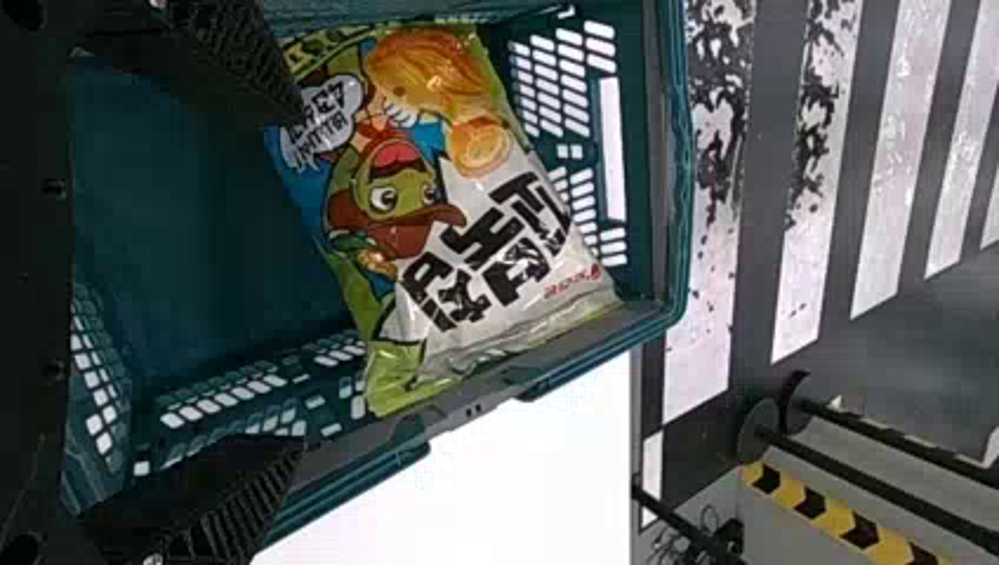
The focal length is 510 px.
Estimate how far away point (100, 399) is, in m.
0.226
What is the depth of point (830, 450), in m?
2.558
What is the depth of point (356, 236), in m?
0.258
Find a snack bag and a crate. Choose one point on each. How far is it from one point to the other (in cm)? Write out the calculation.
Snack bag: pixel (467, 267), depth ≈ 26.1 cm
Crate: pixel (220, 347), depth ≈ 31.7 cm
Difference in the image plane ≈ 16.5 cm
Depth difference = 31.7 - 26.1 = 5.6 cm
Total distance = sqrt(difference in the image plane^2 + depth difference^2) = sqrt(16.5^2 + 5.6^2) = 17.4 cm
